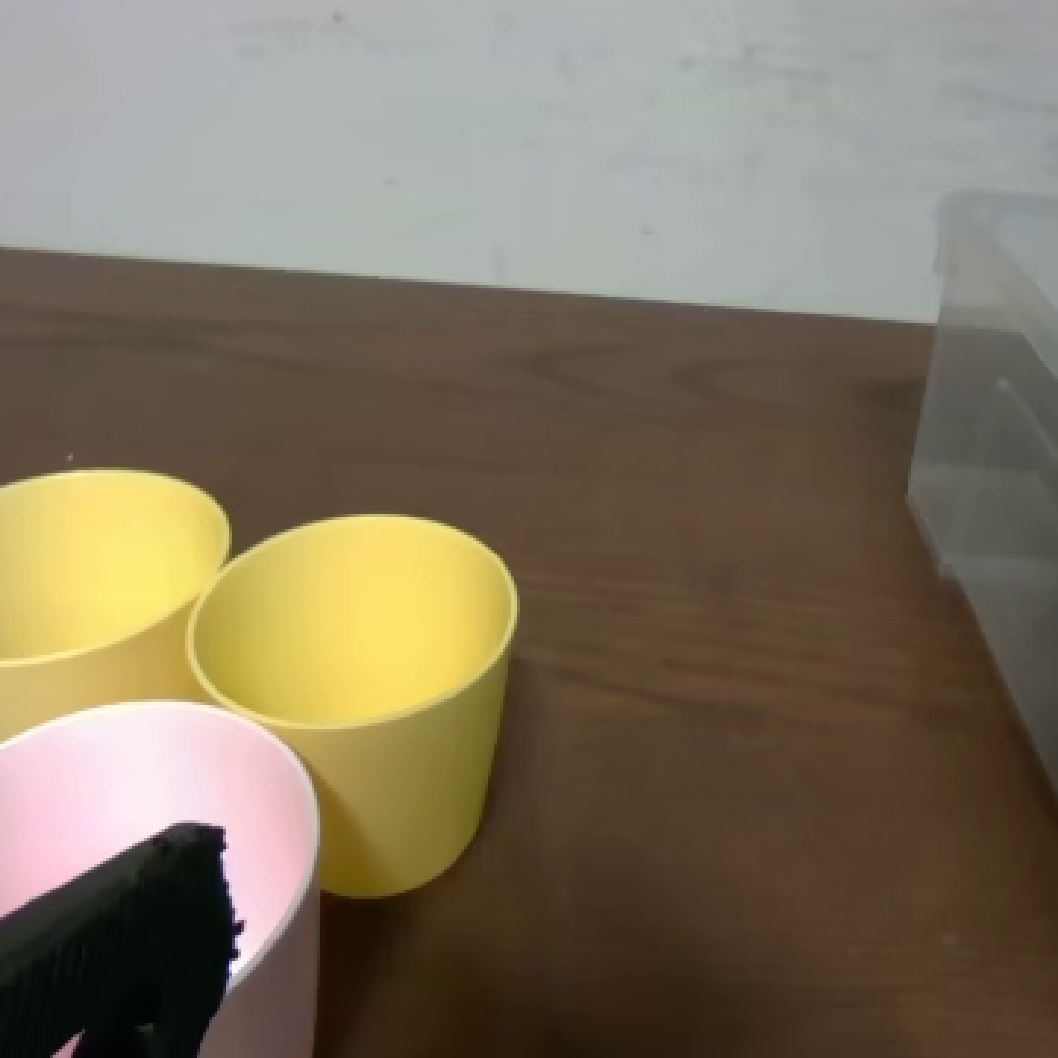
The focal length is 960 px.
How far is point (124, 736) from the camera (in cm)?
20.2
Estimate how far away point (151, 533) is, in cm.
27.0
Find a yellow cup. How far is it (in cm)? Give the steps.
Position in the image: (357, 618)
Edge pixels: (296, 529), (474, 827)
Size in the image = sqrt((474 - 296)**2 + (827 - 529)**2) = 347 px
Actual size ~ 9.5 cm
Distance from the camera = focal length * actual size / size in the image = 960 * 9.5 / 347 = 26.3 cm
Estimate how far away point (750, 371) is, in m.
0.543
